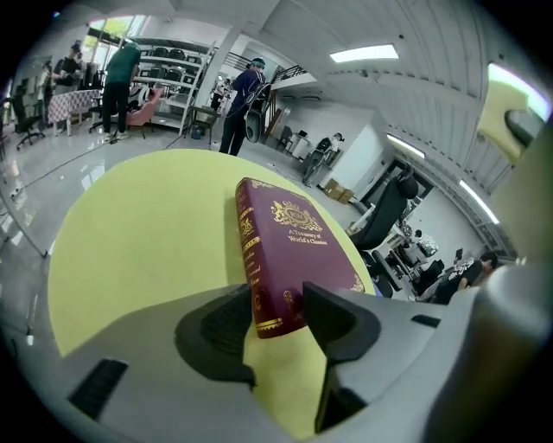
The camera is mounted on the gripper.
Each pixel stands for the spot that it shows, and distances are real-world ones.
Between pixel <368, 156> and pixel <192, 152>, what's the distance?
about 479.3 centimetres

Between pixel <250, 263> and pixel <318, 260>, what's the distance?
about 8.6 centimetres

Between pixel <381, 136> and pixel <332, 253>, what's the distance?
about 489.4 centimetres

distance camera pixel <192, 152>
about 27.0 centimetres

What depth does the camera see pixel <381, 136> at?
about 288.7 centimetres

